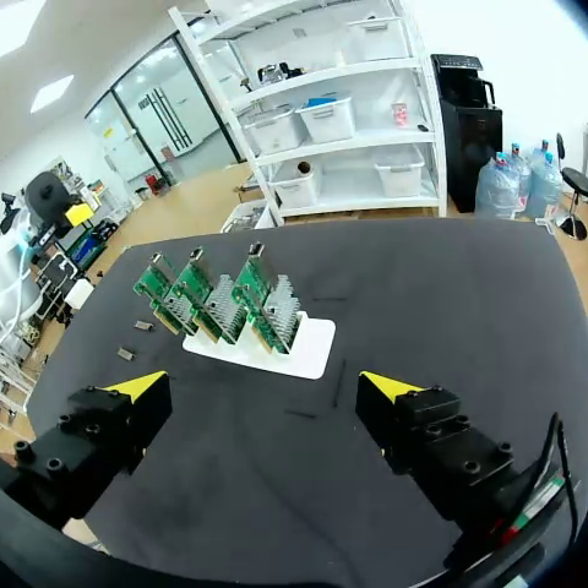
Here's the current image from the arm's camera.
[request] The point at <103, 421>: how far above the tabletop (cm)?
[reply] It's 22.8 centimeters up.
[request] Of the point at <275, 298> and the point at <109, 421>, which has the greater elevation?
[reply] It's the point at <109, 421>.
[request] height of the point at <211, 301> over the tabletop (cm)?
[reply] Its height is 9.7 centimeters.
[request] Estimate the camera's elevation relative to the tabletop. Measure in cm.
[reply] It's 27.4 centimeters up.
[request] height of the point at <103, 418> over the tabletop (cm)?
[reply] It's 22.8 centimeters up.
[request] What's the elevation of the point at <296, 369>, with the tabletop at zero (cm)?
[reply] Its height is 0.0 centimeters.
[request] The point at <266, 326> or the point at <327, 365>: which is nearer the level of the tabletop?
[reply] The point at <327, 365> is lower.
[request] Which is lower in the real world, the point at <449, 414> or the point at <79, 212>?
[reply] It's the point at <449, 414>.
